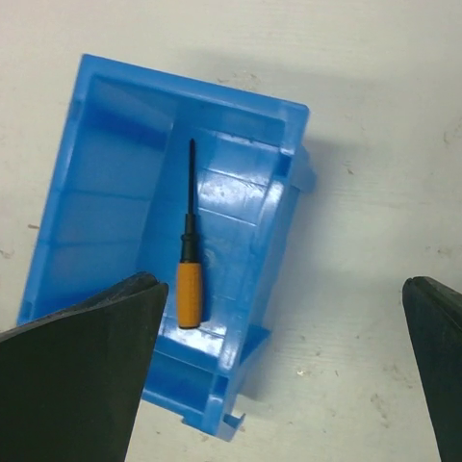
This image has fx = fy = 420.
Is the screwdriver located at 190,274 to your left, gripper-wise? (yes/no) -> yes
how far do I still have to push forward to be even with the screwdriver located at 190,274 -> 11.3 centimetres
